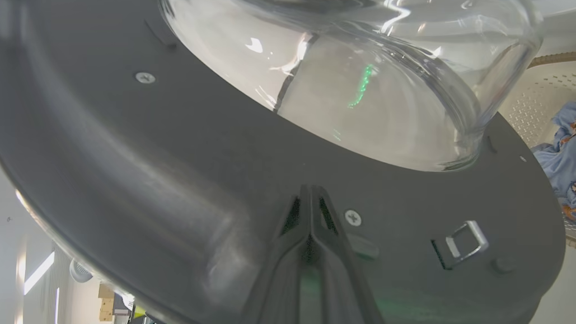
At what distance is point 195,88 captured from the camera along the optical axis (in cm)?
13.8

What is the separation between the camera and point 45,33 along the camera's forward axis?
12.3 cm

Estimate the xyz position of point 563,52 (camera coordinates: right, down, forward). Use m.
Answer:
(0.374, -0.148, 0.332)

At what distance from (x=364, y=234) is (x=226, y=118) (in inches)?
3.36

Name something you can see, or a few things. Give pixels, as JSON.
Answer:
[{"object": "washing machine door", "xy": [111, 160]}]

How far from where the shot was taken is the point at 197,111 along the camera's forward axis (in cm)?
13.1

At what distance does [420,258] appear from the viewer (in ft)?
0.425

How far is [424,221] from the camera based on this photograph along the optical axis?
14.4 centimetres

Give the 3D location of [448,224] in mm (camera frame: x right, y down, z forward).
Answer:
(89, 35, 149)

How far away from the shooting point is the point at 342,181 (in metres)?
0.139

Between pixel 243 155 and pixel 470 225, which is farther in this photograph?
pixel 470 225

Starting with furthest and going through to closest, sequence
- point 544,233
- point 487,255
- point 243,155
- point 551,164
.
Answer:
1. point 551,164
2. point 544,233
3. point 487,255
4. point 243,155

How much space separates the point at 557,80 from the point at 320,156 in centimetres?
46.6

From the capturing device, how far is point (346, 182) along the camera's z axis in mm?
140

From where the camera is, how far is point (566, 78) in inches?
14.10

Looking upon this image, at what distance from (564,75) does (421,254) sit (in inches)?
17.15

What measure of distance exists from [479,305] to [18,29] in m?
0.249

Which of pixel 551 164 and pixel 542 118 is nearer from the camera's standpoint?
pixel 551 164
